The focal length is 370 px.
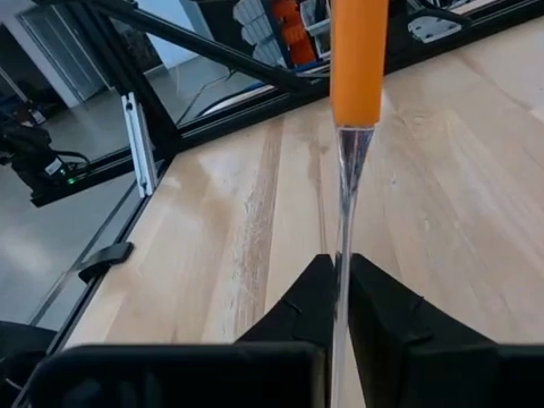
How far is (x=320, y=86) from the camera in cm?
50.9

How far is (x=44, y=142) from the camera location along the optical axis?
2.039ft

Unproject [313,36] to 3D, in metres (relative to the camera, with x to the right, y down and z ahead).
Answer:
(0.242, -0.964, 2.096)

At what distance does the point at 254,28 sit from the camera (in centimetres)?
230.1

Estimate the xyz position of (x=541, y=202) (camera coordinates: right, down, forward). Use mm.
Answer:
(170, -1, 216)

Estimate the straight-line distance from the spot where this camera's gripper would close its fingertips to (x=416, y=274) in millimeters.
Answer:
130

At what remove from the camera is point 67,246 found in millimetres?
2659

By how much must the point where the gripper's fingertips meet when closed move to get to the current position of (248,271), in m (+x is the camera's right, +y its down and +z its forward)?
(-0.037, 0.033, 0.179)

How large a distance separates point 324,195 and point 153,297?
169mm

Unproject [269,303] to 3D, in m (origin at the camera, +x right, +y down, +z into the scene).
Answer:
(-0.001, 0.068, 0.251)

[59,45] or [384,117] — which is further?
[59,45]

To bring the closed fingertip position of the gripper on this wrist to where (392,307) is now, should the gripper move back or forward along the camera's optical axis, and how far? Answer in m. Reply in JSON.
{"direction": "back", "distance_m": 0.039}

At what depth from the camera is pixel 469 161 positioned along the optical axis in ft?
0.907

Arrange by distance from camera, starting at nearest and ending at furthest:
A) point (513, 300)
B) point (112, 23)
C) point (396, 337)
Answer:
point (396, 337)
point (513, 300)
point (112, 23)

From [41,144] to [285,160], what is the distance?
1.442 feet

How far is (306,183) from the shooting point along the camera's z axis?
35.4cm

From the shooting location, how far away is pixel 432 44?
1.504 feet

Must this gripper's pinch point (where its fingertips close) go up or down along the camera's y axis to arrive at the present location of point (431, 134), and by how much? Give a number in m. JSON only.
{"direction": "up", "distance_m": 0.084}

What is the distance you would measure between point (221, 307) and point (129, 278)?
0.422 ft

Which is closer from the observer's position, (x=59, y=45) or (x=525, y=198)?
(x=525, y=198)

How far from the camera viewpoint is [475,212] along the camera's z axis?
9.18 inches

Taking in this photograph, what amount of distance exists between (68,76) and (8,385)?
540.8 centimetres

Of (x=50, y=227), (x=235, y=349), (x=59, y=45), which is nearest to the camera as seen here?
(x=235, y=349)

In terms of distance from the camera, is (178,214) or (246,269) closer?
(246,269)

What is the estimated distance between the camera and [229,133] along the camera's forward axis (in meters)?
0.556

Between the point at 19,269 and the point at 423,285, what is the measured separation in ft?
10.147
